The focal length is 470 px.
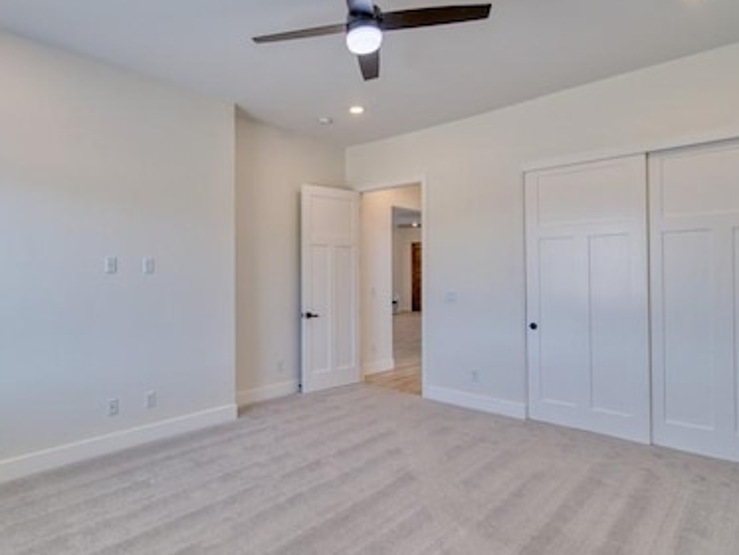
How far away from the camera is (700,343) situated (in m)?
3.92

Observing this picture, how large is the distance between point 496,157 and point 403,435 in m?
2.72

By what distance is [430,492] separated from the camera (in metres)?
2.98

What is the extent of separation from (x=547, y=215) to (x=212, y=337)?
317 centimetres

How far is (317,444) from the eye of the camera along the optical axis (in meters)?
3.59

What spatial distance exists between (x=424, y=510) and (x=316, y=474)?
731 millimetres

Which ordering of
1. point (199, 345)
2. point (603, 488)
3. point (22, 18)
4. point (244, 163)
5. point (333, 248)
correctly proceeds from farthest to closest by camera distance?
point (333, 248)
point (244, 163)
point (199, 345)
point (603, 488)
point (22, 18)

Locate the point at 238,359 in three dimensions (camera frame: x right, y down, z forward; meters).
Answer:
(-1.34, 0.82, 4.54)

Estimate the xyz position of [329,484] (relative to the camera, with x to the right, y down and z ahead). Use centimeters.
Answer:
(-28, 129, 296)

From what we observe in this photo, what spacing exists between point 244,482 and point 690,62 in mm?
4264

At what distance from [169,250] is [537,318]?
3.30 meters

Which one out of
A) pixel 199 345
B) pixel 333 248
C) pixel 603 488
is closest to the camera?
pixel 603 488

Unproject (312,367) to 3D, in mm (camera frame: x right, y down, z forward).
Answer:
(-686, 989, 5163)

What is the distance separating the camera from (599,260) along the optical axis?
4305 mm

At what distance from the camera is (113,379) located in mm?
3249

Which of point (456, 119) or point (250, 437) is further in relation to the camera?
point (456, 119)

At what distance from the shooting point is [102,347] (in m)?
3.18

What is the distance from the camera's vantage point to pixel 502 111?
473 cm

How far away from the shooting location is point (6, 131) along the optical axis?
2.64 meters

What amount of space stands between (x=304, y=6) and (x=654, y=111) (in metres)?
2.83

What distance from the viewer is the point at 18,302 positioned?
2.71m

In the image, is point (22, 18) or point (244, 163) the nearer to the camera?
point (22, 18)

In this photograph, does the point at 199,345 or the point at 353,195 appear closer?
the point at 199,345
